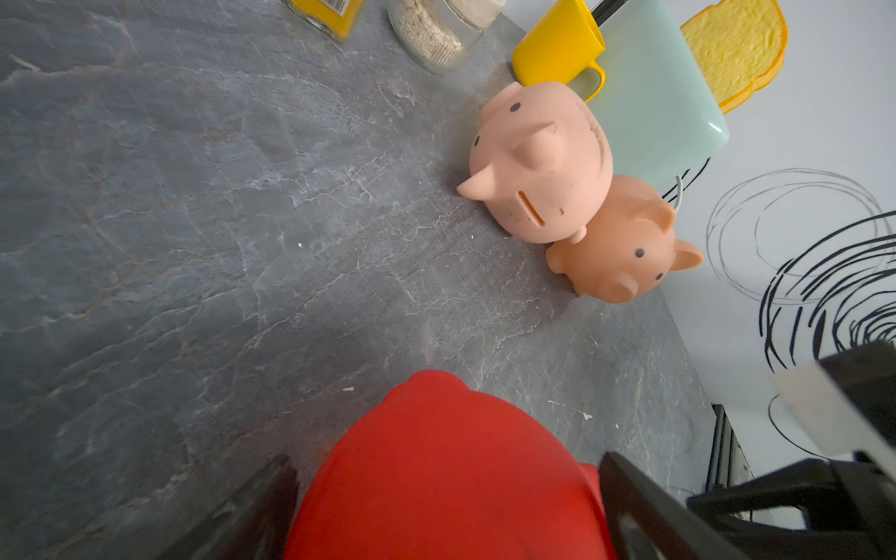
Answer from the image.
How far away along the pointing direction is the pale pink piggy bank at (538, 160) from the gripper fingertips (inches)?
6.2
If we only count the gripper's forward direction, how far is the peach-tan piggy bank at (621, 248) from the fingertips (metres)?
0.186
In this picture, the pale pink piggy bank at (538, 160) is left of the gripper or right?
right
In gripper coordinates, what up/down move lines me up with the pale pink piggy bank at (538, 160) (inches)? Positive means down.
-2.5
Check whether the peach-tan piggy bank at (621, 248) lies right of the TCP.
yes
